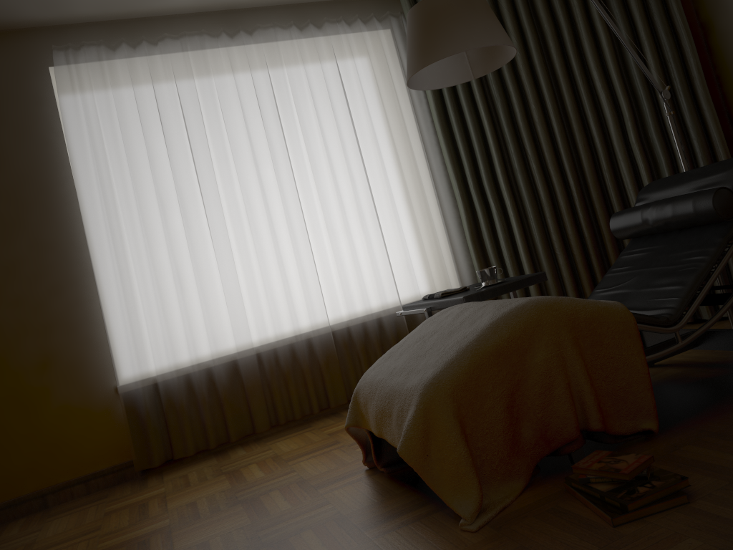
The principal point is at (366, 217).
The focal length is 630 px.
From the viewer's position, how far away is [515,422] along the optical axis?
1.89 m

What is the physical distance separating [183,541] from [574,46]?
3.16m

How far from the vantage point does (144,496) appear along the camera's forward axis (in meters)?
2.85

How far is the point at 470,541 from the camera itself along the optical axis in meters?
1.60

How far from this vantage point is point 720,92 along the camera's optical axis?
353cm

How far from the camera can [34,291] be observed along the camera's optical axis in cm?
325

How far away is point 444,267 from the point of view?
391 cm

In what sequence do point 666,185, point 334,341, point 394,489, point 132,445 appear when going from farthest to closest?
point 334,341 → point 132,445 → point 666,185 → point 394,489

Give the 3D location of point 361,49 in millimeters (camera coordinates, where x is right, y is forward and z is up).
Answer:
(-34, 4019, 1074)

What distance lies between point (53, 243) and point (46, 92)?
2.72 feet

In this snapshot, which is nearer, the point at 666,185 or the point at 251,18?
the point at 666,185

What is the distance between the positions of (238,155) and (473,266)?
5.27 ft

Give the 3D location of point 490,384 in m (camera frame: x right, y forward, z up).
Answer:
(0.37, 1.87, -0.49)

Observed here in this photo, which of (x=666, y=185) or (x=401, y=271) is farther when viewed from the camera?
(x=401, y=271)

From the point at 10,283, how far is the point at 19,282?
42 millimetres

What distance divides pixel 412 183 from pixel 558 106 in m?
0.99

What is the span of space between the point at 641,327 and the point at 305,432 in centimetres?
187

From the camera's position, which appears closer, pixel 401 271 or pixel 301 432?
pixel 301 432

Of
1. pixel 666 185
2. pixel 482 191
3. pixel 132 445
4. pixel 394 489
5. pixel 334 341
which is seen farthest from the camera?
pixel 482 191

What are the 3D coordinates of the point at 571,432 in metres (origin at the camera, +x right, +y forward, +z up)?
(0.61, 1.88, -0.64)

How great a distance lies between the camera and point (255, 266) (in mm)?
3570

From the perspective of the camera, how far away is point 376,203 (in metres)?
3.88

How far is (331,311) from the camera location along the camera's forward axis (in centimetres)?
368
